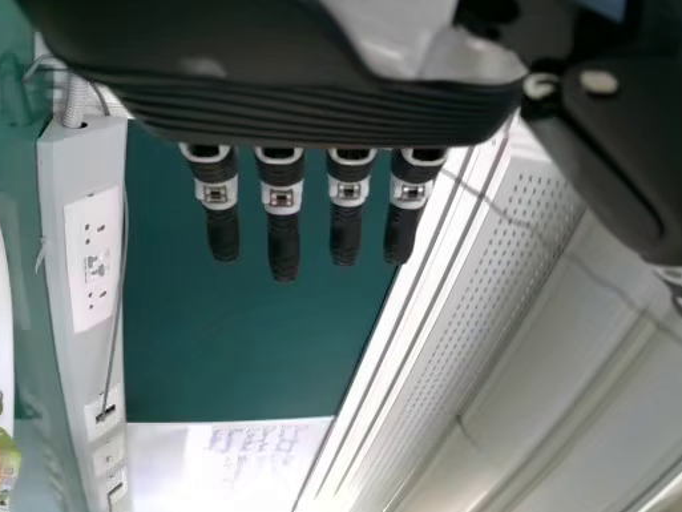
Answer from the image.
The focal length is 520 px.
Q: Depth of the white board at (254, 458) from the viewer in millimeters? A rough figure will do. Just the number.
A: 1044
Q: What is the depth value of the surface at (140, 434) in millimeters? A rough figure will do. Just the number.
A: 880
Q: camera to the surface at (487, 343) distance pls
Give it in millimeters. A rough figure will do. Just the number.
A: 1034
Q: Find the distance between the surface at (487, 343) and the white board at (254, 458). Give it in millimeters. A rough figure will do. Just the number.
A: 551
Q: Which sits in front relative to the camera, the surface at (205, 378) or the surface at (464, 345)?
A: surface at (205, 378)
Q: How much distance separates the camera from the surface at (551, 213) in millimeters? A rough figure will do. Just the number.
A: 842
